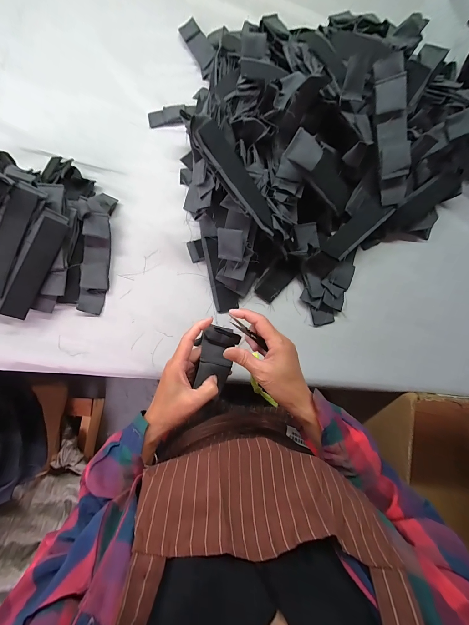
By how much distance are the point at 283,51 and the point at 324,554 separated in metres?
0.735

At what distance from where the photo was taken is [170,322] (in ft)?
1.672

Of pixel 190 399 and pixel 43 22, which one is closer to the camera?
pixel 190 399

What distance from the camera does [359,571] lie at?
20.1 cm

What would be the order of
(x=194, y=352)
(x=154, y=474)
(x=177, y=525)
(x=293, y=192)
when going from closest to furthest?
(x=177, y=525) < (x=154, y=474) < (x=194, y=352) < (x=293, y=192)

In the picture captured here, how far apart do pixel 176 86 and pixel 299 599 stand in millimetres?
946

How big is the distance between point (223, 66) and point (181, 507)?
29.89 inches

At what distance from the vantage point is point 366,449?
12.83 inches

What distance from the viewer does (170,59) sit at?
0.677 m

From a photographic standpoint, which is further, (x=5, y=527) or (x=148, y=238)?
(x=5, y=527)

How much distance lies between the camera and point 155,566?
0.625 ft

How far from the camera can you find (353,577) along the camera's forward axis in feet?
0.650

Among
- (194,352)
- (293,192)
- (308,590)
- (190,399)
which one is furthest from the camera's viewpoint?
(293,192)

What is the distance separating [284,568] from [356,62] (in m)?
0.638

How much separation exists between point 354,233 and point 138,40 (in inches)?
28.97

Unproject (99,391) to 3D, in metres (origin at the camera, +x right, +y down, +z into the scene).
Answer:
(-0.598, 0.351, 1.158)

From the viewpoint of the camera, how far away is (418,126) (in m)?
0.462

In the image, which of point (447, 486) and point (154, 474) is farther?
point (447, 486)

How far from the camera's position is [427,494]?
1.064 m

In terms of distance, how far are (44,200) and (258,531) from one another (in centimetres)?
55.9

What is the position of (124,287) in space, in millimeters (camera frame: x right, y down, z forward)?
(-217, -50, 520)

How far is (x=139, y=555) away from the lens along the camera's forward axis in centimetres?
19.3

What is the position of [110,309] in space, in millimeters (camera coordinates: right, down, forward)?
(-240, -6, 508)
